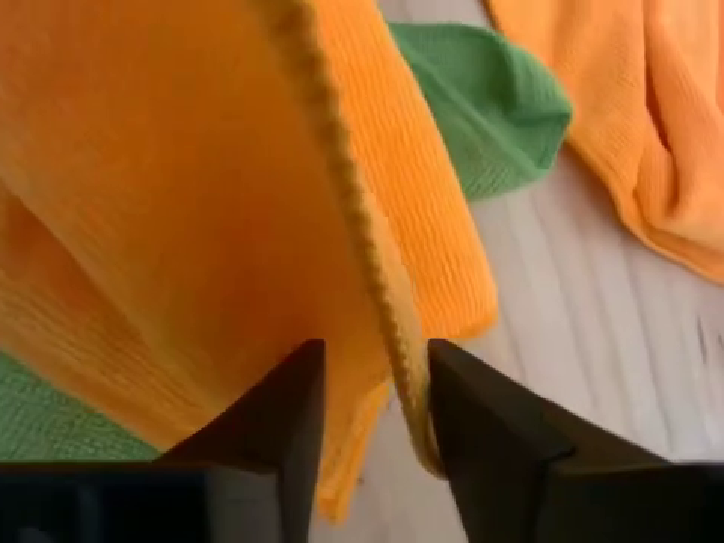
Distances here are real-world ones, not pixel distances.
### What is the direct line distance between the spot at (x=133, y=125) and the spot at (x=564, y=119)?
About 156 millimeters.

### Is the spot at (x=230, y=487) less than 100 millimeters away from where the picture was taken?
yes

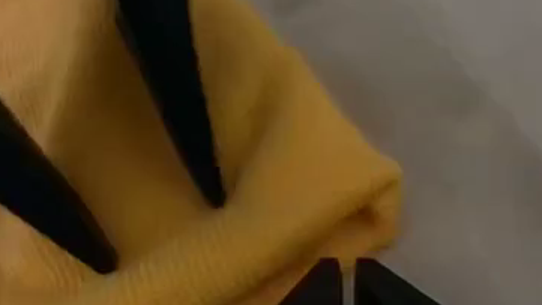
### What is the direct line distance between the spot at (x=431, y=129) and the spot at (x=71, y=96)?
About 106 millimeters.

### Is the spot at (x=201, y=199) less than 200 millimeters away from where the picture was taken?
yes

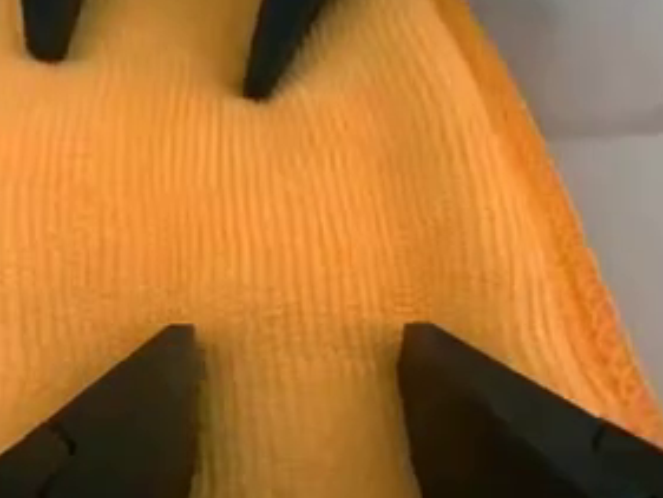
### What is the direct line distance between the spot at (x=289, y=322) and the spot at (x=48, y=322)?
About 35 millimeters.

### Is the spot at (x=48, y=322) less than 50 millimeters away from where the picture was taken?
no

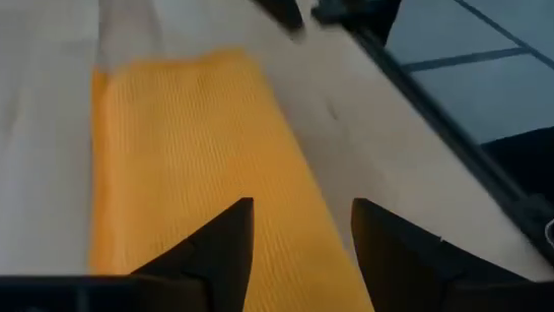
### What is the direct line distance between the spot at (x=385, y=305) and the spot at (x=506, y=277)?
About 32 millimeters.

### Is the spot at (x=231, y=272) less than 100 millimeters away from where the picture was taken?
yes

